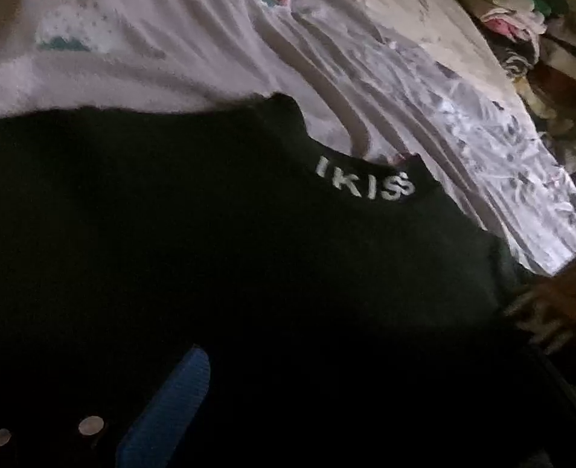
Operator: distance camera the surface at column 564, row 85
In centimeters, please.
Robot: 132.6 centimeters.
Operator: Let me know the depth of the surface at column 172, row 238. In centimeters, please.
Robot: 15.8 centimeters.
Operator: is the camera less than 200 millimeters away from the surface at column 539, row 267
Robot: No.
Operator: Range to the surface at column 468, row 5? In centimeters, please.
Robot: 127.1 centimeters.
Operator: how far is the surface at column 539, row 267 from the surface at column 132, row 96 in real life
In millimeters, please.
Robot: 444 millimeters.
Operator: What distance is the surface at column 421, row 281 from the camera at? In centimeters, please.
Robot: 23.2 centimeters.
